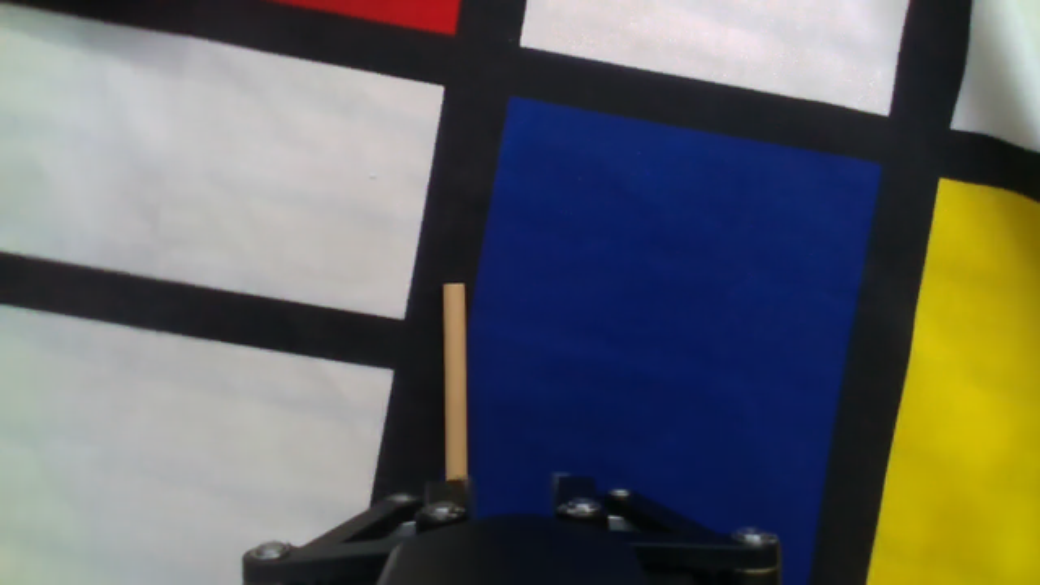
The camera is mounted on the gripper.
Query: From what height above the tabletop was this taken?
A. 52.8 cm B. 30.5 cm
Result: B. 30.5 cm
